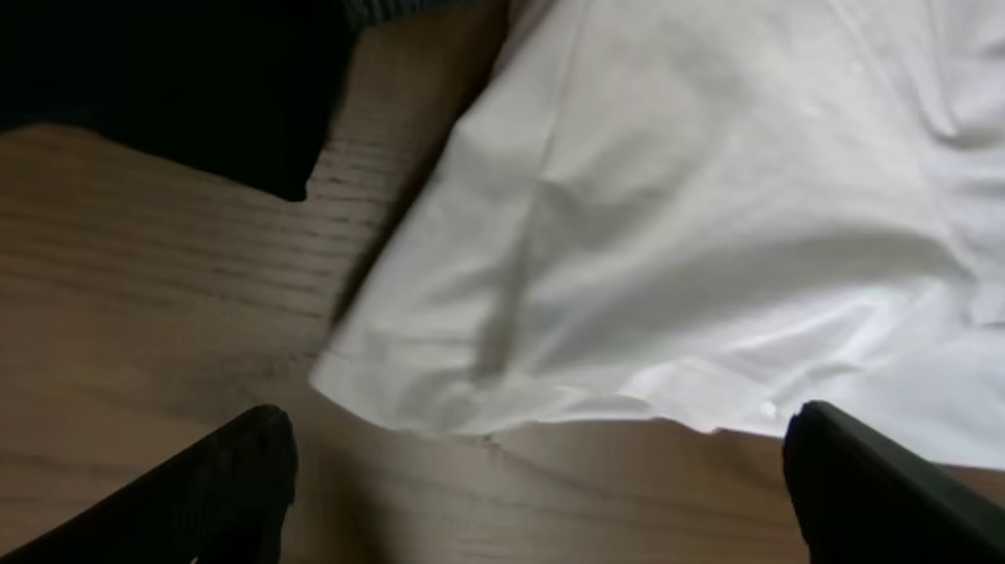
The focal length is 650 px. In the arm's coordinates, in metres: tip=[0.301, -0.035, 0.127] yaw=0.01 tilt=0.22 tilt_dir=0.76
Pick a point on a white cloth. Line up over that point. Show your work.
White cloth: at (800, 190)
Going straight down, the gripper lands at: (479, 201)
Error right in the picture ≈ 0.122 m
Error up in the picture ≈ -0.005 m
Picture right, in the arm's axes = (cos(yaw), sin(yaw)) = (cos(0.01), sin(0.01)) = (1.000, 0.010)
Picture up, in the arm's axes = (-sin(yaw), cos(yaw)) = (-0.010, 1.000)
Move = error right × picture right + error up × picture up = 0.122 × (1.000, 0.010) + (-0.005) × (-0.010, 1.000) = (0.122, -0.004) m
New position = tip + move = (0.301, -0.035) + (0.122, -0.004) = (0.423, -0.039) m
Distance to move = √(0.122² + (-0.004)²) = 0.122 m
Lined up already (within 0.02 m)? 0.122 ≥ 0.02, so no
